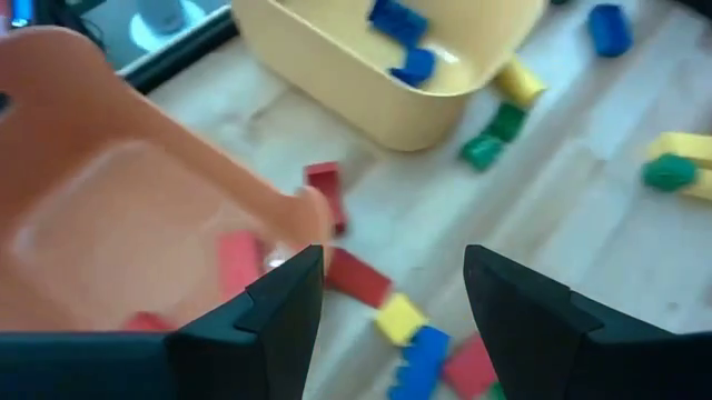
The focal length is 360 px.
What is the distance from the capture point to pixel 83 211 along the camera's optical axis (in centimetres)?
32.6

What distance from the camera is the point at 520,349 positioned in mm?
74

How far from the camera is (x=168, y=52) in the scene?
1.250ft

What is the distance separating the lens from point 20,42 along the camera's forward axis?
24.8 cm

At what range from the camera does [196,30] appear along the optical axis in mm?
394

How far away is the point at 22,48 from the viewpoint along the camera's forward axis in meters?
0.250

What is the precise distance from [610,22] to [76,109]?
22.97 inches

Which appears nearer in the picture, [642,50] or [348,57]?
[348,57]

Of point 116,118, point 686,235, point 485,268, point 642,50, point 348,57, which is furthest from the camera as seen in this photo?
point 642,50

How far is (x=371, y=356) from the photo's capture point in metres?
0.301

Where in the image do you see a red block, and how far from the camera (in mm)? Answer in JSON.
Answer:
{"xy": [358, 276], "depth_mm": 315}

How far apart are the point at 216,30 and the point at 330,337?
0.347m

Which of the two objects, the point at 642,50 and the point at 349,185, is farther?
the point at 642,50

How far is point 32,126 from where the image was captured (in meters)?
0.284

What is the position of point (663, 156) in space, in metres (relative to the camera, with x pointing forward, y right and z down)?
(0.366, 0.313, -0.049)

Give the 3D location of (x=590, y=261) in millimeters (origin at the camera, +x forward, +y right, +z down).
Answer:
(344, 223, 56)

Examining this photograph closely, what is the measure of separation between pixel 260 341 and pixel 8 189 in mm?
364

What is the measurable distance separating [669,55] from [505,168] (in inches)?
11.57
